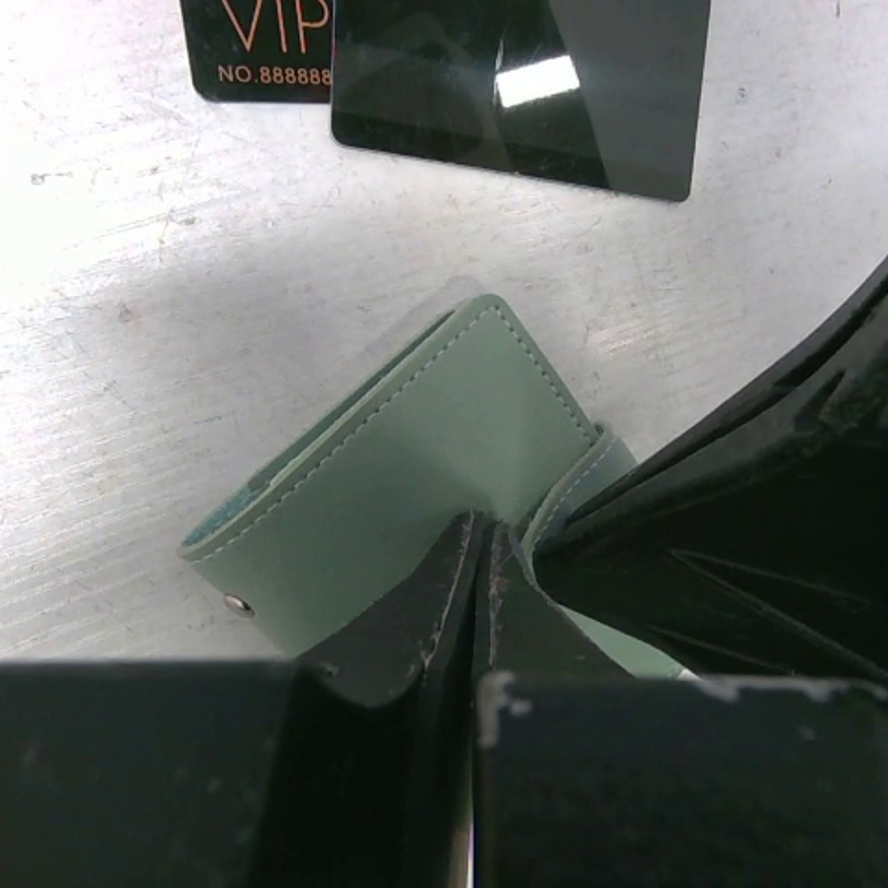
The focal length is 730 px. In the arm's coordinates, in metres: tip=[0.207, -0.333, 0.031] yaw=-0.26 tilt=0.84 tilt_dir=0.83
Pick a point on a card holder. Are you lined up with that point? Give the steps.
Card holder: pixel (402, 465)
Spot straight below the gripper: (451, 517)
Gap right in the image ~ -0.015 m
Gap up in the image ~ 0.015 m
Image right, in the arm's axes = (cos(yaw), sin(yaw)) = (cos(-0.26), sin(-0.26)) = (0.966, -0.257)
Image up, in the arm's axes = (-sin(yaw), cos(yaw)) = (0.257, 0.966)
Move = gap right * image right + gap up * image up = -0.015 * (0.966, -0.257) + 0.015 * (0.257, 0.966) = (-0.011, 0.018) m
New position = tip + move = (0.207, -0.333) + (-0.011, 0.018) = (0.196, -0.315) m
Length of the move = sqrt((-0.011)**2 + 0.018**2) = 0.021 m
Lined up (within 0.02 m)? 0.021 >= 0.02, so no
